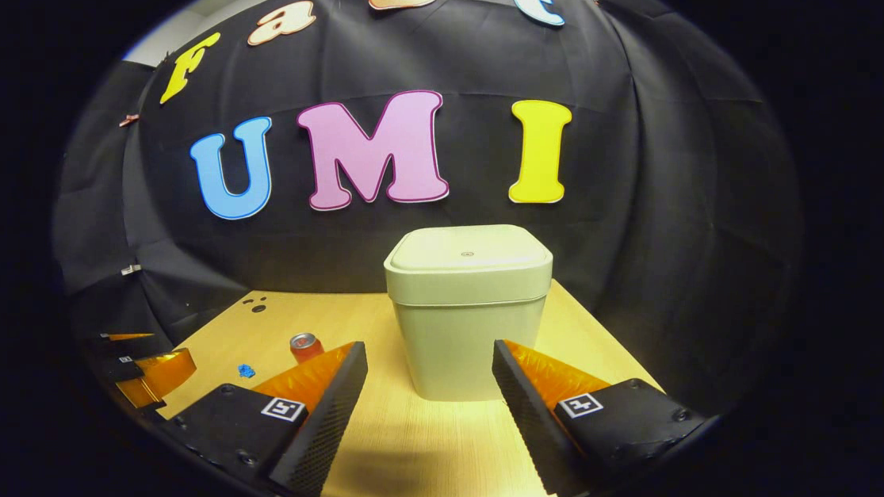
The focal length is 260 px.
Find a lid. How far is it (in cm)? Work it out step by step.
Location: (452, 265)
Endpoints: (385, 268), (552, 260)
Apparent size = sqrt((552 - 385)^2 + (268 - 260)^2) = 167 px
Physical size ≈ 17.3 cm
Distance from the camera = focal length * physical size / apparent size = 260 * 17.3 / 167 = 26.9 cm
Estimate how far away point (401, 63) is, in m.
0.459
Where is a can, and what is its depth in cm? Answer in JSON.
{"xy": [304, 344], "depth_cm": 36.9}
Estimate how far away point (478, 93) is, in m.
0.487
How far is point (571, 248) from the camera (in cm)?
65.7
